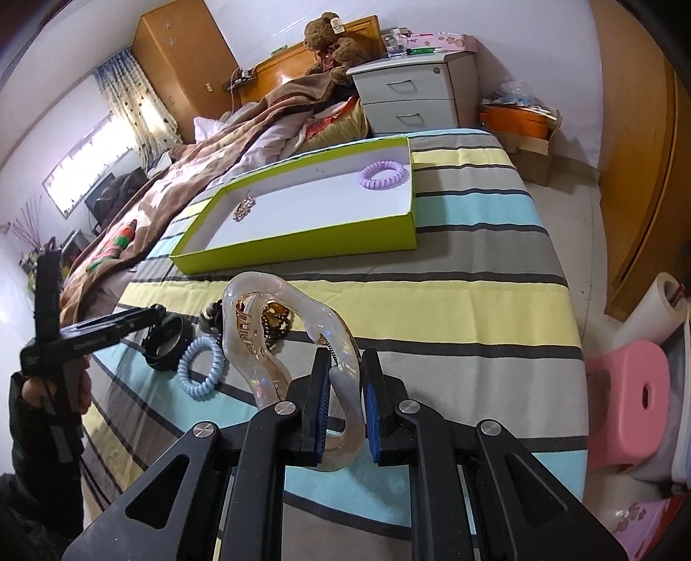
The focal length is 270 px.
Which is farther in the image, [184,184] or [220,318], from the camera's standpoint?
[184,184]

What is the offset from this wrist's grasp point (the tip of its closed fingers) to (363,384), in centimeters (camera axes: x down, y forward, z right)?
(-0.1, -3.3, 0.6)

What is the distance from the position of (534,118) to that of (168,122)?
2.948 meters

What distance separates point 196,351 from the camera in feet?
0.657

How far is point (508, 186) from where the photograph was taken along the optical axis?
202 millimetres

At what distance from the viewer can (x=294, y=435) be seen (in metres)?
0.067

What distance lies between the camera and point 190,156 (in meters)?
1.319

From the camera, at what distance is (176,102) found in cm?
156.7

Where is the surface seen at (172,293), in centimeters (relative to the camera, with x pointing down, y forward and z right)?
(0.4, 27.6, -20.9)

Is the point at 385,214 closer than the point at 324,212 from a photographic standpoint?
Yes

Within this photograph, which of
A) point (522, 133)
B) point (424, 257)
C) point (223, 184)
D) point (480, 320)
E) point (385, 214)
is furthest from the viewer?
point (522, 133)

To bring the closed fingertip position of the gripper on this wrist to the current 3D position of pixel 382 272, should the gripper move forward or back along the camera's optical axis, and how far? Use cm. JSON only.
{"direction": "forward", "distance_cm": 5.9}

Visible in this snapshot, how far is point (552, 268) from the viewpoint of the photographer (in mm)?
140

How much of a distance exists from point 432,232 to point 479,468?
0.174 meters

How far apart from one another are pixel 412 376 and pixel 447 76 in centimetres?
92.5

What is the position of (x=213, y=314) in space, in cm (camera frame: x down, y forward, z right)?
(2.1, 20.2, -10.8)

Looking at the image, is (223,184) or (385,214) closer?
(385,214)

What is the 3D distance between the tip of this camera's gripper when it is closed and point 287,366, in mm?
55

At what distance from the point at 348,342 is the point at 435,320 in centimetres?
7.0

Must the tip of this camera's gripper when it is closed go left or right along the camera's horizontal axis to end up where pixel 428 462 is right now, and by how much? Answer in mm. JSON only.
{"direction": "right", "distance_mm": 19}

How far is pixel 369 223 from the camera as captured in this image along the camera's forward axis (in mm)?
179

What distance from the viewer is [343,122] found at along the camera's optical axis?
894 mm

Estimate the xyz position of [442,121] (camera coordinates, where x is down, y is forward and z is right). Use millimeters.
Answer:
(-598, 754, 349)

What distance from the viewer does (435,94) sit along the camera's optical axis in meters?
0.678

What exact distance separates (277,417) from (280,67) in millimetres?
2040

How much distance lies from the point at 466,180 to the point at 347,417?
233 millimetres

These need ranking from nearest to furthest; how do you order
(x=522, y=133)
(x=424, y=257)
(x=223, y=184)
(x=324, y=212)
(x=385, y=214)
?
(x=424, y=257) < (x=385, y=214) < (x=324, y=212) < (x=223, y=184) < (x=522, y=133)
